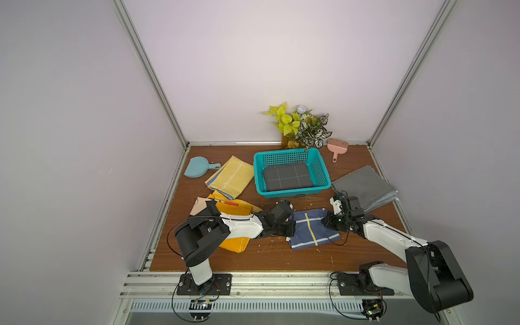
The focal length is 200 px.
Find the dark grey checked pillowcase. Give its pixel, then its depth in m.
(295, 175), 1.067 m
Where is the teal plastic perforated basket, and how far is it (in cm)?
(301, 171), 107.5 cm
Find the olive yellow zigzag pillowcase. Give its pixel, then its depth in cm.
(229, 179), 105.0 cm
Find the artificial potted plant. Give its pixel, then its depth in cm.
(296, 135), 93.2 cm
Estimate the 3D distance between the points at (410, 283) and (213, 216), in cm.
49.2
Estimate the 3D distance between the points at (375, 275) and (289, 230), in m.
0.309
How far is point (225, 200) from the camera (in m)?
0.970
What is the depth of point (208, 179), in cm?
105.2
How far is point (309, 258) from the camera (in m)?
0.808
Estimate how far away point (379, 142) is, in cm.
120.9
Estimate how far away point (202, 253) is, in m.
0.453
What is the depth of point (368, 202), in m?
0.954
